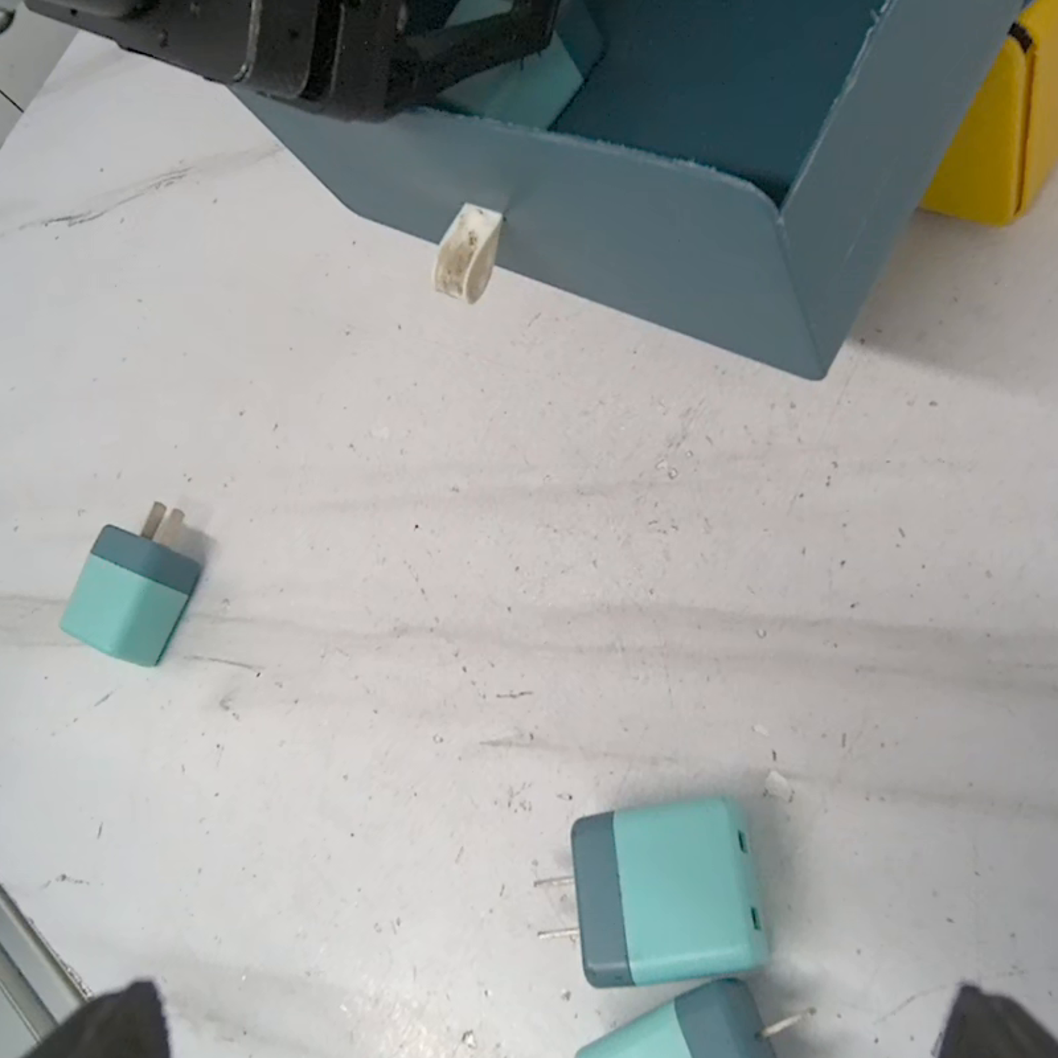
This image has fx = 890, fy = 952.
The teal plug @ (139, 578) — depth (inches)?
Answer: 14.2 in.
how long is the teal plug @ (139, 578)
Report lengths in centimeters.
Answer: 6.6 cm.
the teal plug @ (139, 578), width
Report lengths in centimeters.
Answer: 4.6 cm.
